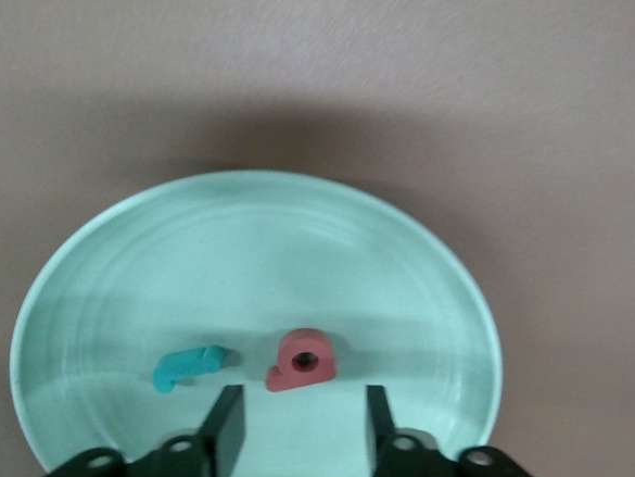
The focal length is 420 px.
Give the depth of the surface at (x=275, y=287) relative to the camera.
177 millimetres
Give the depth of the surface at (x=467, y=113) relative to the camera.
161 millimetres
Give the depth of the surface at (x=257, y=409) relative to the camera.
198 millimetres
Give the depth of the surface at (x=258, y=206) relative to the camera.
162 millimetres
